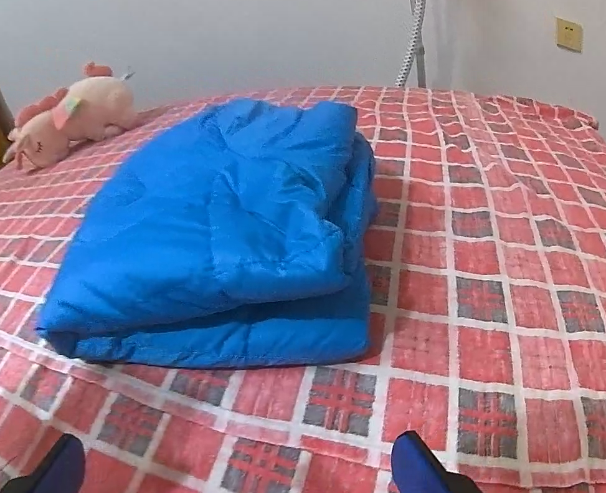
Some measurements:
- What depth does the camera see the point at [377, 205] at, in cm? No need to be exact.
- roughly 38 cm
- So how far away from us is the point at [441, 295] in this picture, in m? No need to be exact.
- roughly 0.28 m
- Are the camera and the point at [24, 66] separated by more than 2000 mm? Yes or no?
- no
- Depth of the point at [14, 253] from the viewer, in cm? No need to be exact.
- roughly 44 cm
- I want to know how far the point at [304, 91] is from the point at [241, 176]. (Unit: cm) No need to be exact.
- roughly 63 cm
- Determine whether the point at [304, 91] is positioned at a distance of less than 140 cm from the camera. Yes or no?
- yes
